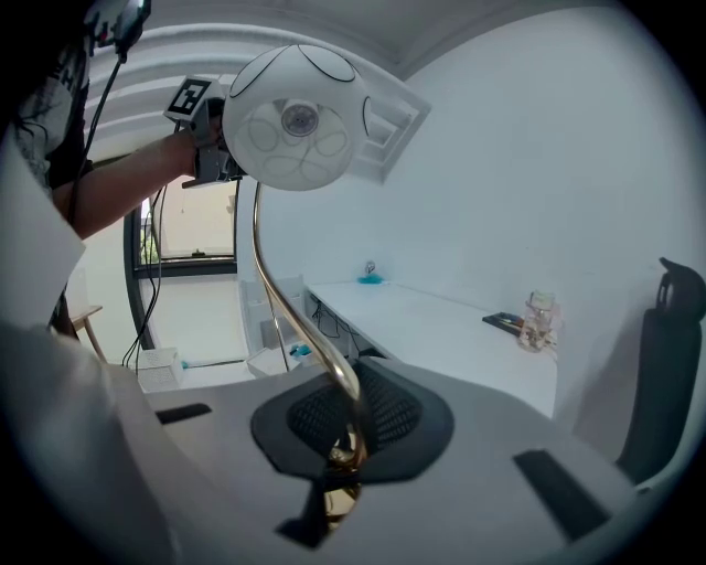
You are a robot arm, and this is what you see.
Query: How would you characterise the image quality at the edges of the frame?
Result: Dark corners with fisheye distortion
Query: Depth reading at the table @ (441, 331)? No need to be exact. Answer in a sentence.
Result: Its depth is about 487 mm.
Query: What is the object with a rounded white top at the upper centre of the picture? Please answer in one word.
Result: Lamp
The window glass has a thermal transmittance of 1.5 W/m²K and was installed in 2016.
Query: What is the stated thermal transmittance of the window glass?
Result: 1.5 W/m²K
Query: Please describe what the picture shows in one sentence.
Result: The picture shows a white-walled room in which a person's arm reaches in from the left beside a lamp with a white shade and a curved gold stem, with a white desk along the wall behind it.
